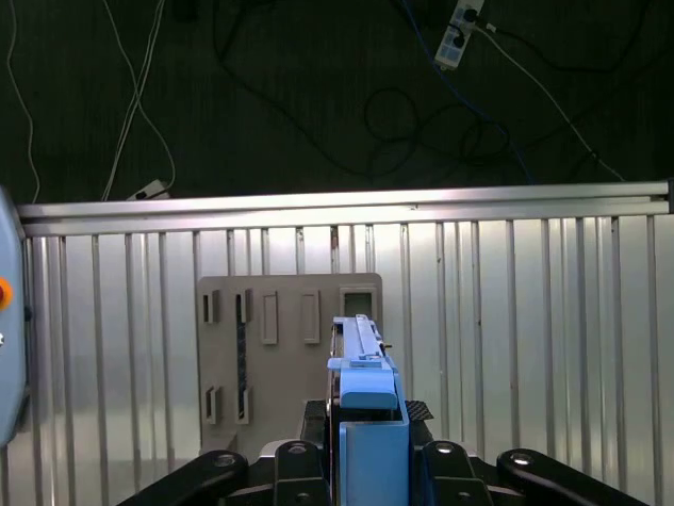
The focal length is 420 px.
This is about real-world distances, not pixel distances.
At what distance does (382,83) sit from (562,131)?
1.917ft

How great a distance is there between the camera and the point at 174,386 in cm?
48.6

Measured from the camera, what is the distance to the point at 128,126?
1.347 m

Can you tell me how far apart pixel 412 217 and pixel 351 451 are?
0.382 metres

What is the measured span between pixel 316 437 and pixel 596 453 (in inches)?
19.55

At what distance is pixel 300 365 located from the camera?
47.4 centimetres

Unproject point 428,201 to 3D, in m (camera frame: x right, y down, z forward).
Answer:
(0.105, -0.058, 0.484)

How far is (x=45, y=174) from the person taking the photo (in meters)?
1.354

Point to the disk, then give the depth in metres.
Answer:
(365, 387), 0.131 metres

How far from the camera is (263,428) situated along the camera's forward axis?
47.5 cm

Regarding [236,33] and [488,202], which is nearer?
[488,202]

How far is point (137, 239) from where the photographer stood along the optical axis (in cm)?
48.7

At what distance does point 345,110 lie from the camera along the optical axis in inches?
52.38

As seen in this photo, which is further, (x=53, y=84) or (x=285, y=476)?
(x=53, y=84)

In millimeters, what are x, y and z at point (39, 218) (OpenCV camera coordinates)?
(-350, -40, 493)

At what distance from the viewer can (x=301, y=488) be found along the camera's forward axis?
90 mm

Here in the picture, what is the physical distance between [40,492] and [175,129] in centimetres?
110.2

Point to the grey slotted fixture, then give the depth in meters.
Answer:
(286, 351), 0.474 meters

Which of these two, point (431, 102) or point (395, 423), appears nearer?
point (395, 423)
